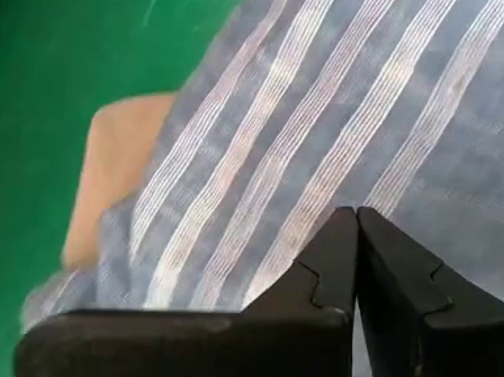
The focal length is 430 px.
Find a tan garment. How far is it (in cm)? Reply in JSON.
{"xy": [128, 122], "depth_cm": 20.2}
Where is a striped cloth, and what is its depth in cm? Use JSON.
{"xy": [352, 115], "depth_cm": 16.0}
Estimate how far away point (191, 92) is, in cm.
17.4
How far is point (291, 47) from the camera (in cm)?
16.5
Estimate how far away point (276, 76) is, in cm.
16.6
